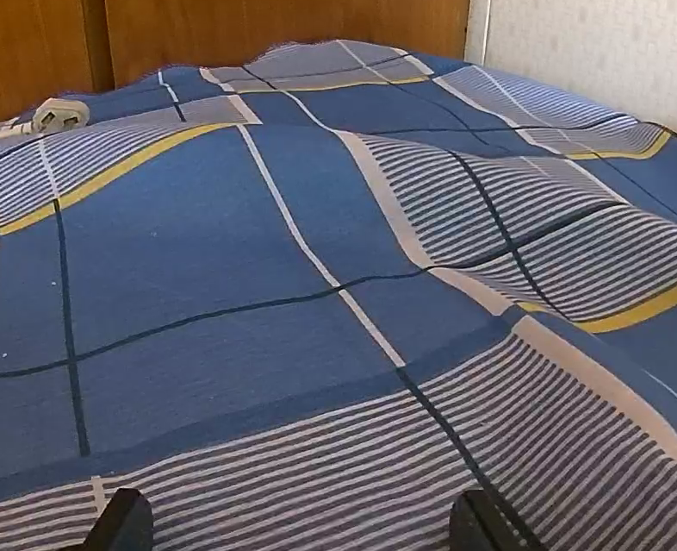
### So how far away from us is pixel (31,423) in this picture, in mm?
about 131 mm

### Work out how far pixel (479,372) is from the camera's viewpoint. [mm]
about 155 mm

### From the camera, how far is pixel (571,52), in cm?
about 44.8 cm

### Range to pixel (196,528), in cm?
about 11.0 cm

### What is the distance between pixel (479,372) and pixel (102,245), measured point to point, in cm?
about 15.9 cm

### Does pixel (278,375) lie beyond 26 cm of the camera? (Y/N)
N

